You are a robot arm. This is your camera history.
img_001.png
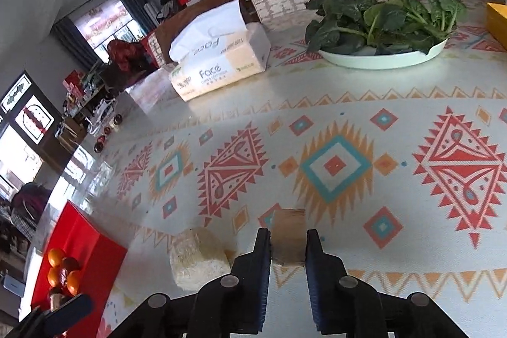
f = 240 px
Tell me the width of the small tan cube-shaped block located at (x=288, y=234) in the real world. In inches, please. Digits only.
0.7
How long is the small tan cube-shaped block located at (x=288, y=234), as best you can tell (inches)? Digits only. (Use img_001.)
1.2
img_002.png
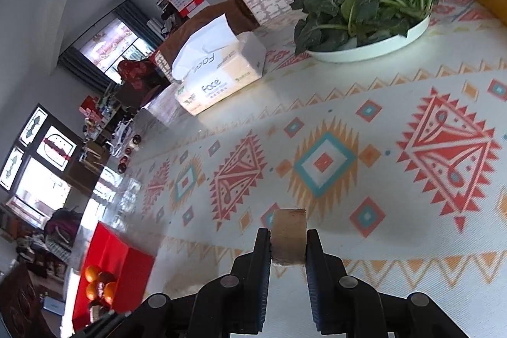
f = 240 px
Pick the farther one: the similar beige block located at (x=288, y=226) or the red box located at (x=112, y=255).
red box
